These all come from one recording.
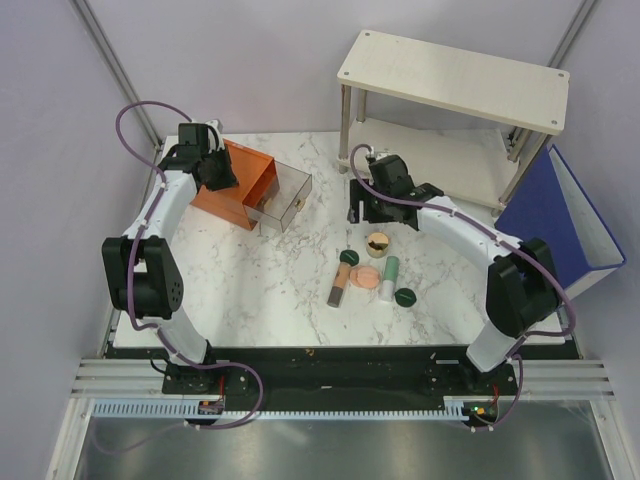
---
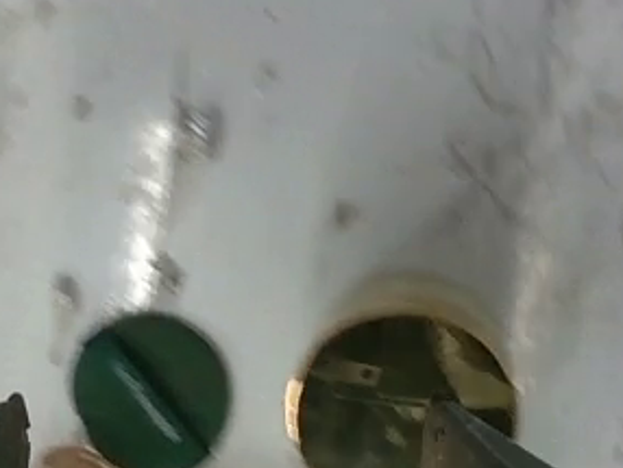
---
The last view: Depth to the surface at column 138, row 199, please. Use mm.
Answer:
256 mm
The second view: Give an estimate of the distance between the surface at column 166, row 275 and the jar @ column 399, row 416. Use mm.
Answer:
89 mm
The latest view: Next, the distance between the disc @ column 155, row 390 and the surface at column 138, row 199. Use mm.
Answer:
58 mm
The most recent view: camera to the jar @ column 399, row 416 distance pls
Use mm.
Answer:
205 mm
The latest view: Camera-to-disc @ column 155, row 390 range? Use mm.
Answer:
254 mm
